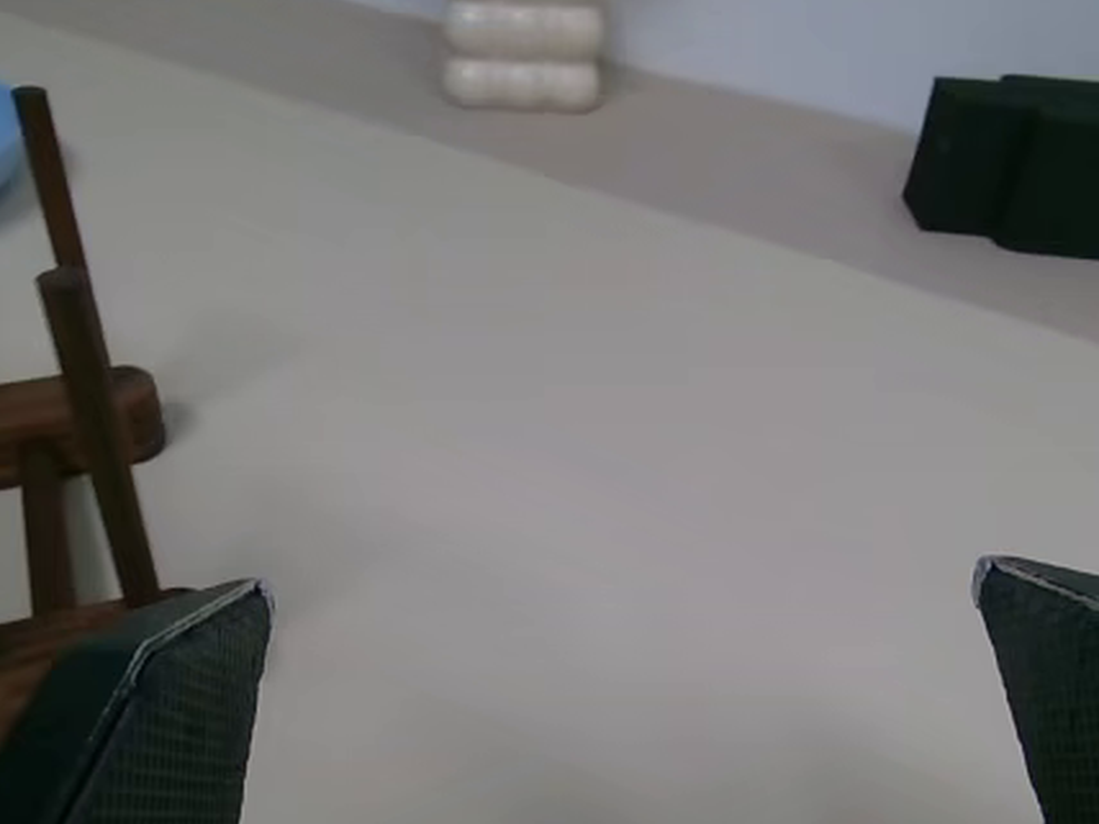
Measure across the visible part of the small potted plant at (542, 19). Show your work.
Physical size ≈ 8.4 cm
Opposite edges: (449, 18), (605, 21)
Size in the image = √((605 − 449)² + (21 − 18)²) = 156 px
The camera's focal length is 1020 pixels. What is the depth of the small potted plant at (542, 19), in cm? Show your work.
Depth = focal length × physical size ÷ size in the image = 1020 × 8.4 ÷ 156 = 54.9 cm
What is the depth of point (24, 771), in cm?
6.3
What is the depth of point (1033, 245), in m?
0.447
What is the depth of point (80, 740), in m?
0.065
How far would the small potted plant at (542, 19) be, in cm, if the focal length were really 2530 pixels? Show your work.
Depth = focal length × physical size ÷ size in the image = 2530 × 8.4 ÷ 156 = 136.2 cm
